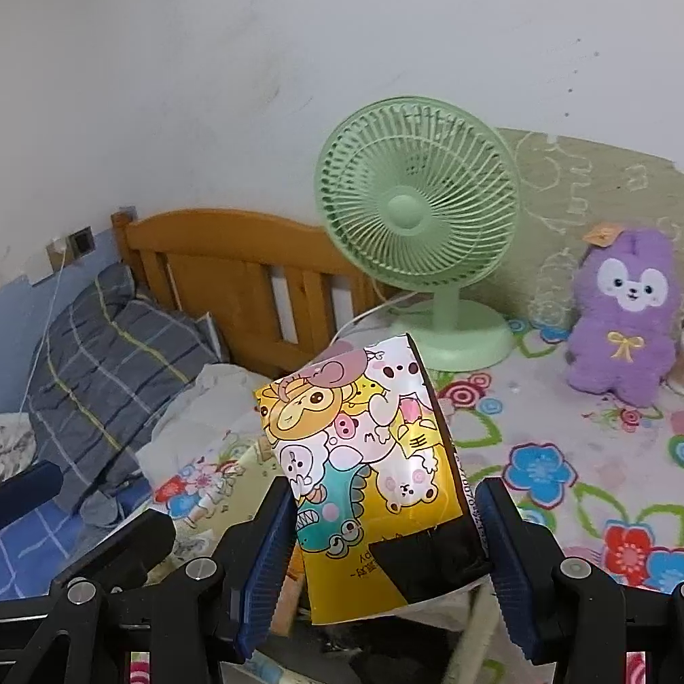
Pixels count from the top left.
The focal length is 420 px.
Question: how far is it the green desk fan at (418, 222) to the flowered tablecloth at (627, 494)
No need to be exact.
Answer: around 33 cm

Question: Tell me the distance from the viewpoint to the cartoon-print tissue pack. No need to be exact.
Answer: around 10 cm

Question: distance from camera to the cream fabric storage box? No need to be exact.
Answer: around 17 cm

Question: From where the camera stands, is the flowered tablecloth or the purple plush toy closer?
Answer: the flowered tablecloth

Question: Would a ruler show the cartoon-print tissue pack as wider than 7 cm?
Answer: no

